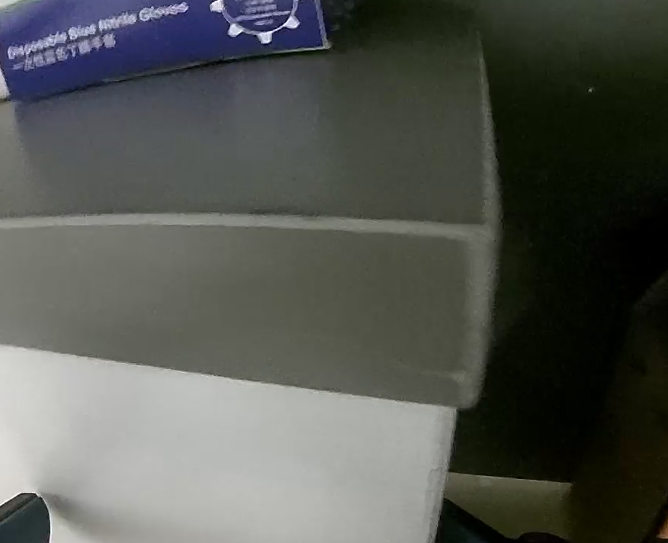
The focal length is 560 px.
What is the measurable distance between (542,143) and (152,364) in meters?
0.521

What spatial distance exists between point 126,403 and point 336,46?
0.497ft

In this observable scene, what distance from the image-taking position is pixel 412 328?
0.067 metres

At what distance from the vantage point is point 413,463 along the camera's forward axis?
0.088m

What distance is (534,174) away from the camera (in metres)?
0.541

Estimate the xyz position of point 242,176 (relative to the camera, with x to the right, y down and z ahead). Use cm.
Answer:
(-1.3, -1.4, 8.1)

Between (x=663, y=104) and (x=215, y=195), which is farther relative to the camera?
(x=663, y=104)

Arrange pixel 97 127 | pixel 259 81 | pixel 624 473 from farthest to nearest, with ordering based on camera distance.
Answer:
pixel 624 473 > pixel 259 81 > pixel 97 127

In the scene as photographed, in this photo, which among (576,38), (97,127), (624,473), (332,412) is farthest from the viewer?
(624,473)

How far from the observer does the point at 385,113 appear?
4.23 inches

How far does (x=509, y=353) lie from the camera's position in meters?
0.648

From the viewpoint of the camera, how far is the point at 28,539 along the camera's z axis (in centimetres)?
9.8

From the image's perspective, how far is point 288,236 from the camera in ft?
0.220

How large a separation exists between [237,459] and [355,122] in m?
0.065

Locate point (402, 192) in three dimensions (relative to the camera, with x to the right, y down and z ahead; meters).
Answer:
(0.009, -0.010, 0.071)

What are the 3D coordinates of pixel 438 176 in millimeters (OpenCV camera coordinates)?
(14, -13, 76)

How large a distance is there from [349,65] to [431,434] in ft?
0.370

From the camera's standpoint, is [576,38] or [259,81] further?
[576,38]

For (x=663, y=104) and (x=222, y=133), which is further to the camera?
(x=663, y=104)

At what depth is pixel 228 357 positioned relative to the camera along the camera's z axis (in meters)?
0.077

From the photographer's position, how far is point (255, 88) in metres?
0.139

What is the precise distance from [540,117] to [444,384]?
1.672 feet

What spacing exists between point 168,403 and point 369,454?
0.037 metres
